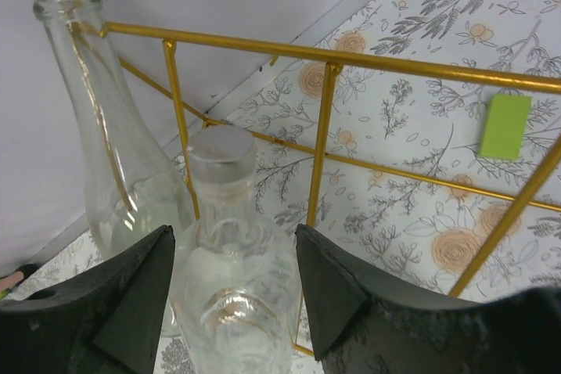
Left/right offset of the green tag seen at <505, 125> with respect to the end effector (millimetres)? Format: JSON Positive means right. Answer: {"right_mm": 217}
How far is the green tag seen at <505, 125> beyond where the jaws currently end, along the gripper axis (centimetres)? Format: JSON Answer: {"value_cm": 13.2}
